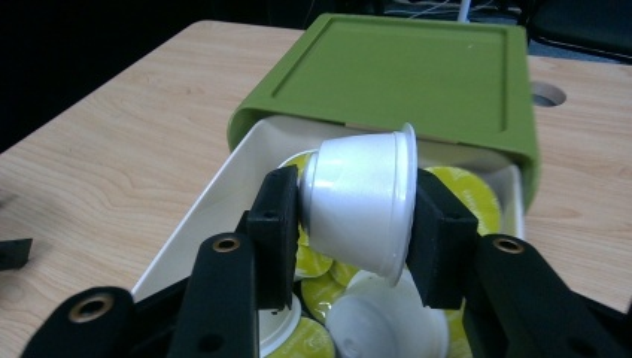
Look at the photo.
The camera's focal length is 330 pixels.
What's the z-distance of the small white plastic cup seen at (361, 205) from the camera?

8.5 cm

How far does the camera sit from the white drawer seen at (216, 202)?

15.7 cm

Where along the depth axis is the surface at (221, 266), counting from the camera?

6.3 cm

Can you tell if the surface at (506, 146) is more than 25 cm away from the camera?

Nope

